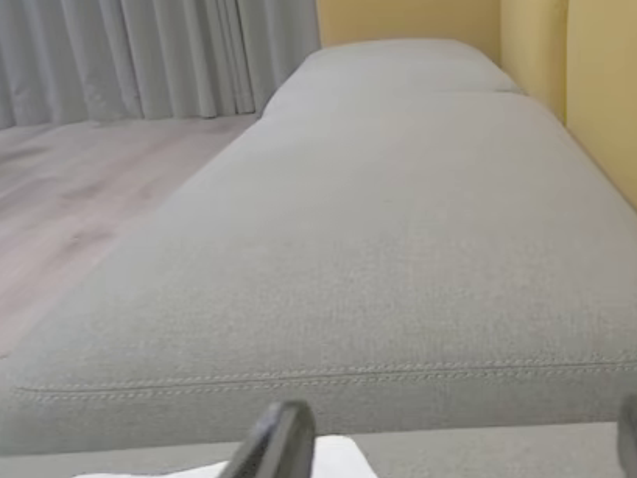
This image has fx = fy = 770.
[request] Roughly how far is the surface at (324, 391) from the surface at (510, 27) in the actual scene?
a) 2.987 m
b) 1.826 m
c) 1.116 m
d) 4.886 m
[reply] b) 1.826 m
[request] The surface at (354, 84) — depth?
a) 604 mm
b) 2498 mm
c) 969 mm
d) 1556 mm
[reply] d) 1556 mm
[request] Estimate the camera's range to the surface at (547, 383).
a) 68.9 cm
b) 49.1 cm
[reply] b) 49.1 cm
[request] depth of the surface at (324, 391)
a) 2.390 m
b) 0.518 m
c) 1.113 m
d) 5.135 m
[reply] b) 0.518 m
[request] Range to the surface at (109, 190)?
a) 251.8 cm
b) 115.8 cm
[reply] a) 251.8 cm
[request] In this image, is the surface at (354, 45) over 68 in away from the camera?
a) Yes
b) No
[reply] a) Yes
